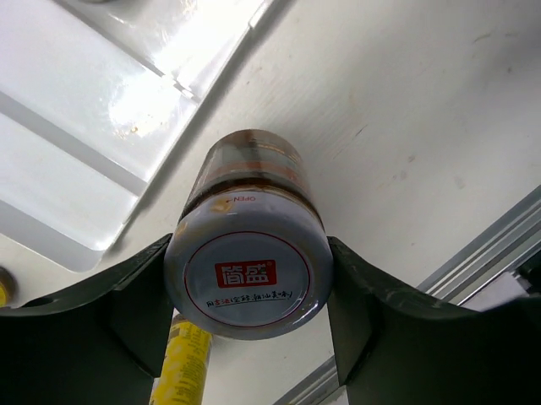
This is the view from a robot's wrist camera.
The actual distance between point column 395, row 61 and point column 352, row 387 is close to 24.1 cm.
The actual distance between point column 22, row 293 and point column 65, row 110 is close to 17.4 cm.
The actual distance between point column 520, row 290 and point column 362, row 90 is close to 25.6 cm.
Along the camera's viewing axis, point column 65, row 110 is 24.6 cm out.
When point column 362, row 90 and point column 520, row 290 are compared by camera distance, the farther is point column 520, row 290.
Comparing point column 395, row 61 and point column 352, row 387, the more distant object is point column 395, row 61.
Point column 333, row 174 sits 28.1 cm from the camera.
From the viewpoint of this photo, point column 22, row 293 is 29.6 cm away.
